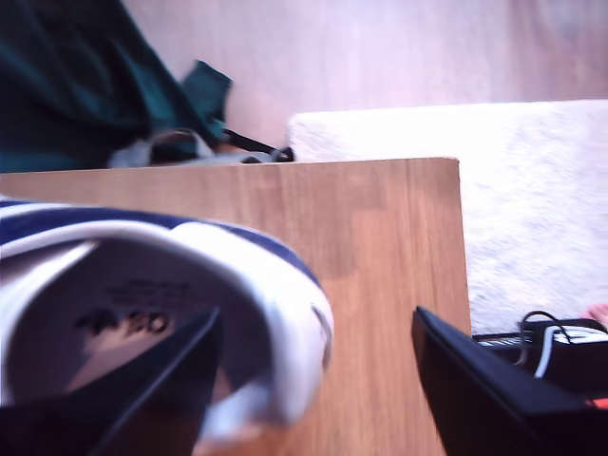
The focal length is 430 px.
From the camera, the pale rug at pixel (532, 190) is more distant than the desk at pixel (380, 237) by 32.3 centimeters.
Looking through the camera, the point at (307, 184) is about 22.4 centimeters away.
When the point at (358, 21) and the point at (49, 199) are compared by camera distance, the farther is the point at (358, 21).
